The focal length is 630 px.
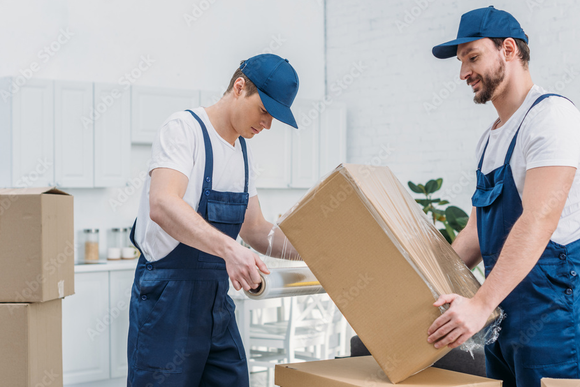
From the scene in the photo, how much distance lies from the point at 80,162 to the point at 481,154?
3374 mm

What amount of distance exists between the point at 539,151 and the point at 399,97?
13.4 ft

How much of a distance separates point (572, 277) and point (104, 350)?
353 cm

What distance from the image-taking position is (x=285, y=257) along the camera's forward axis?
5.77 feet

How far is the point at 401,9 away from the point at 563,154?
4.28 m

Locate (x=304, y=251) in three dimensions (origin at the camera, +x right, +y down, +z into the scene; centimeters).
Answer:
(3, 13, 138)

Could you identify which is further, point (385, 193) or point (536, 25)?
point (536, 25)

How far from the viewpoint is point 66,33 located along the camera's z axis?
473 cm

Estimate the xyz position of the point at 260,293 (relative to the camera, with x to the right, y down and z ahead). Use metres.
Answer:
(-0.07, 0.24, 1.51)

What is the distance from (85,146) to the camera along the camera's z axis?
4462 millimetres

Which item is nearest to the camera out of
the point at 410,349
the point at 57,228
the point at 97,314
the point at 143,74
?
the point at 410,349

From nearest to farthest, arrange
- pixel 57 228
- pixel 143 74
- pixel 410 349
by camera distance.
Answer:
pixel 410 349, pixel 57 228, pixel 143 74

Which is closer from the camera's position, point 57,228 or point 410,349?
point 410,349

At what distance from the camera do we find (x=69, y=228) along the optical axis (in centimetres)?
171

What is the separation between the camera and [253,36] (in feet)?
18.9

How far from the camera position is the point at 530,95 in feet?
5.27

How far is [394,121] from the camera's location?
552 centimetres

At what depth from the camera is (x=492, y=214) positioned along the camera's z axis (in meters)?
1.61

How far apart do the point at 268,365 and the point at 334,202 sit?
283 cm

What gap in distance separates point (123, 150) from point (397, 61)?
2457mm

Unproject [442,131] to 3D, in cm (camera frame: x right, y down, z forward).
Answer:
(124, -50, 510)

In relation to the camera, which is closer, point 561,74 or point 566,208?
point 566,208

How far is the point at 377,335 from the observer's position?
1340 mm
